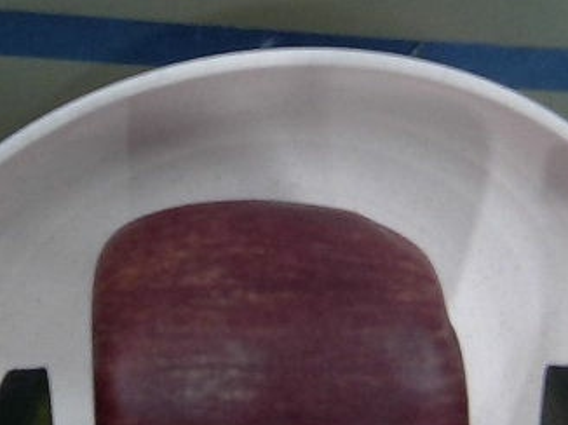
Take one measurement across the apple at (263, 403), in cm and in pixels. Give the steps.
Real span: about 6.0 cm
Endpoints: (97, 410), (466, 395)
Apparent span = sqrt((466 - 97)^2 + (410 - 395)^2) = 369 px
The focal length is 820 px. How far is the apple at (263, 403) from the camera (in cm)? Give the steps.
Depth = focal length * real span / apparent span = 820 * 6.0 / 369 = 13.3 cm
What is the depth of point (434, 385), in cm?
13.2
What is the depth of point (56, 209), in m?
0.180
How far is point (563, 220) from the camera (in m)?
0.185
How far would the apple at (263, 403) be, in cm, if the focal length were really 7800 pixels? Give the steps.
Depth = focal length * real span / apparent span = 7800 * 6.0 / 369 = 126.8 cm
